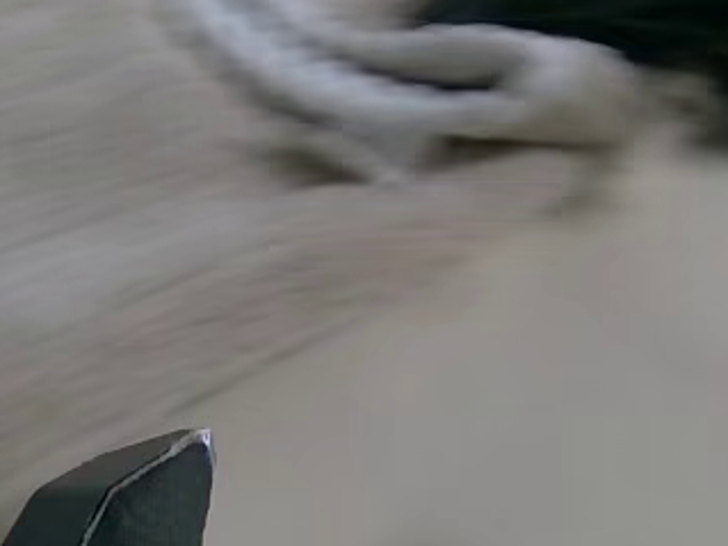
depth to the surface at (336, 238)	172 millimeters
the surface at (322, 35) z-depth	209 millimeters
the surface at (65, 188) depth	166 millimeters
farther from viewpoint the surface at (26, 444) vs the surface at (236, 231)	the surface at (236, 231)
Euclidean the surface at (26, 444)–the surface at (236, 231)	56 millimeters
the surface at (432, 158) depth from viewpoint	193 millimeters
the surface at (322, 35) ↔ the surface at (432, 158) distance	40 millimeters
